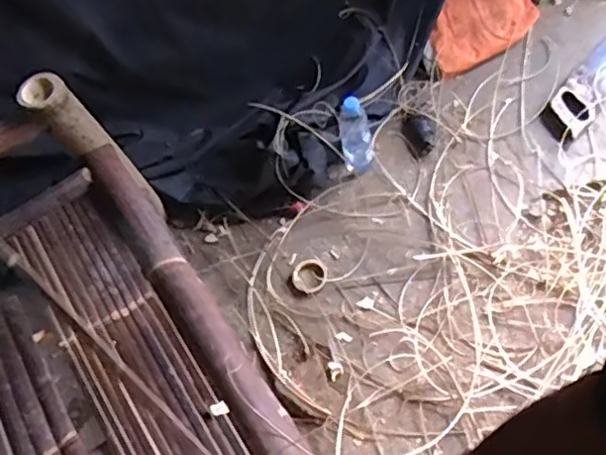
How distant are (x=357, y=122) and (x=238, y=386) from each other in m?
0.68

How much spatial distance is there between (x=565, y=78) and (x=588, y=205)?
1.119ft

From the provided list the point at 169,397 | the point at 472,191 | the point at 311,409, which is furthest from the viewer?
the point at 472,191

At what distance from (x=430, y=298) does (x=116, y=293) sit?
63.8 cm

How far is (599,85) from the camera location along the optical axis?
4.991 feet

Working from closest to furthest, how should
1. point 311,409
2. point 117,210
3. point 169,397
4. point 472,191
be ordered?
point 169,397 → point 117,210 → point 311,409 → point 472,191

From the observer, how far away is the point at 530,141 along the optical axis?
1.50 metres

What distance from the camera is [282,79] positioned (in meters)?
1.64

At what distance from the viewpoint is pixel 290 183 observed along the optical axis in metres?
1.48

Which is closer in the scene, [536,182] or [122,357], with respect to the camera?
[122,357]

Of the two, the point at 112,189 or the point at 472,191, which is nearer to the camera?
the point at 112,189

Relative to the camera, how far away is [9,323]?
1.18m

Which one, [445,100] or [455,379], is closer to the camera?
[455,379]

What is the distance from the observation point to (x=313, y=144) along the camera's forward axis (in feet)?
4.94

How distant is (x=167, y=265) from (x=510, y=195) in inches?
30.54

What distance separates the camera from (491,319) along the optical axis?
1341 millimetres

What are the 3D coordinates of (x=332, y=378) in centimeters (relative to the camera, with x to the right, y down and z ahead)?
(6.2, 31.6, 135.8)

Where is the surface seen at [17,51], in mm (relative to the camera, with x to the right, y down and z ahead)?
(-579, -358, 1398)

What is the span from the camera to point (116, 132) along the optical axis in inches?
62.04

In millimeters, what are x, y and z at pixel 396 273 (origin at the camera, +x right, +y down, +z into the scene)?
(206, 100, 1420)

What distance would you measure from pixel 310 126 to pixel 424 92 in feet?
1.00

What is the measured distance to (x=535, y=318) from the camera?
132.3 cm

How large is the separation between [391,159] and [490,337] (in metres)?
0.47
